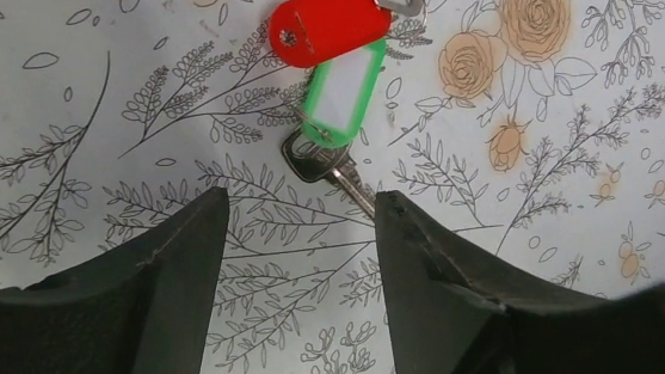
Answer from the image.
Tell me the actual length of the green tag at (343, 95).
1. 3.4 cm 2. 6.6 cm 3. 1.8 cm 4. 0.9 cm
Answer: 1
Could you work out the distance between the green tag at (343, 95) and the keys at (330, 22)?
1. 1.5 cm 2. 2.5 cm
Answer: 2
